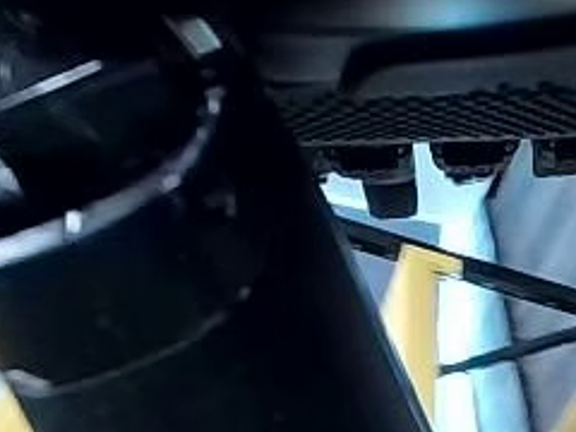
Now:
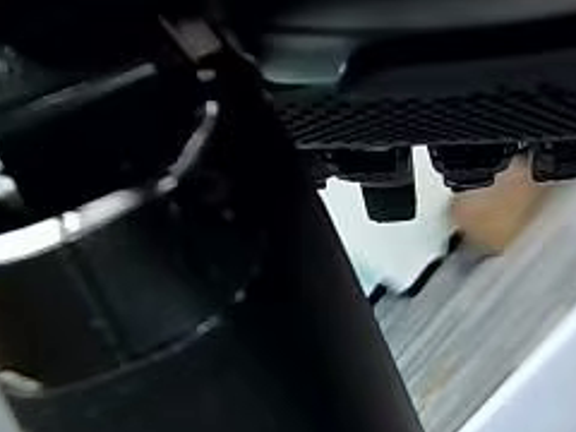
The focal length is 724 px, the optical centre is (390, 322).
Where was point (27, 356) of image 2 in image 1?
on the gripper
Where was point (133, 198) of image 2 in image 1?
on the gripper
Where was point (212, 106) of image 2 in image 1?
on the gripper
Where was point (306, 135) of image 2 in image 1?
on the gripper
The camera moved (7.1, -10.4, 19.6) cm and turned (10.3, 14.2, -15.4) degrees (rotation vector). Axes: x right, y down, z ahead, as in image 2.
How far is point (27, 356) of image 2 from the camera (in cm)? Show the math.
Same point in image 1: it moves with the camera, so can't triangulate
Depth by eye: about 5.8 cm
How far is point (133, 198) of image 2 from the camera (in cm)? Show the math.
Same point in image 1: it moves with the camera, so can't triangulate
Depth by eye: about 5.4 cm
